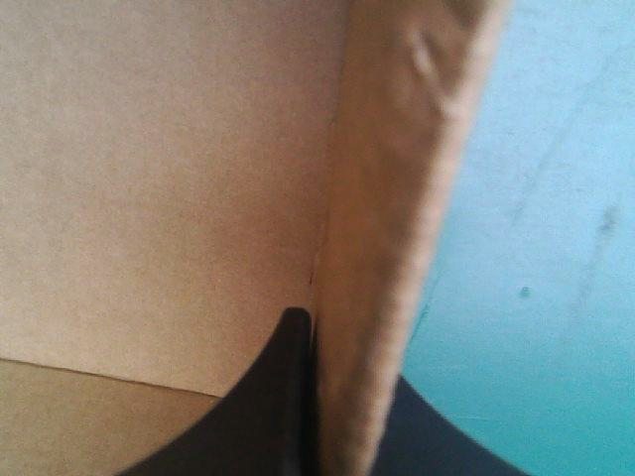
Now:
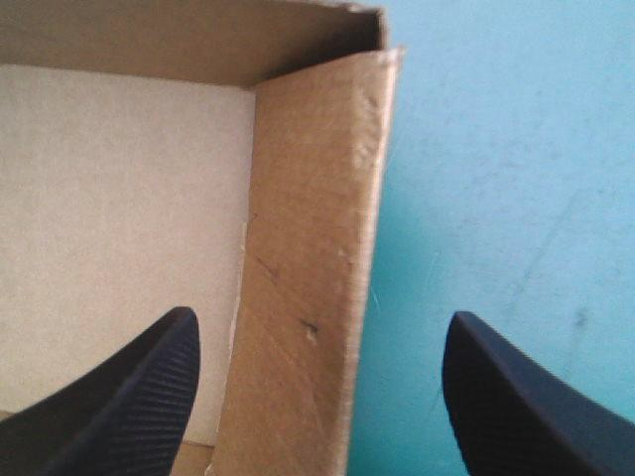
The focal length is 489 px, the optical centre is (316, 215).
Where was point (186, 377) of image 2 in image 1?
on the gripper
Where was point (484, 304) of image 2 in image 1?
[484, 205]
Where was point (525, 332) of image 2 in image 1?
[535, 240]
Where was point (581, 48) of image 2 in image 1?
out of view
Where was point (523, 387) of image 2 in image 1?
on the gripper
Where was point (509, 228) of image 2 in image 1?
[523, 99]
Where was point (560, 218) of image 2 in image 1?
[592, 83]
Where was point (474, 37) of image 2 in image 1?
out of view
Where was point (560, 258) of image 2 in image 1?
[588, 139]
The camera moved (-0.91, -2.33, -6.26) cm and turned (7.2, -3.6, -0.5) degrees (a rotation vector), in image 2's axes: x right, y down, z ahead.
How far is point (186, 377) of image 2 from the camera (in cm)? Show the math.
In image 1: it moves with the camera, so can't triangulate
Depth by eye ≈ 11.1 cm
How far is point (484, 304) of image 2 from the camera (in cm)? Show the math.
In image 1: (484, 205)
Lens distortion: small
With the camera's turn undone = (484, 205) rotated by (-7.2, 3.6, 0.5) degrees = (520, 269)
Parallax in x = 520 - 484 = 36 px
Pixels from centre = 520 - 316 = 204 px
Depth = (focal length * move right - pixels from centre * move ahead) / parallax = (489 * (-0.91) - 204 * (-6.26)) / 36 = (-444.99 - (-1277.04)) / 36 = 832.05 / 36 = 23.1 cm
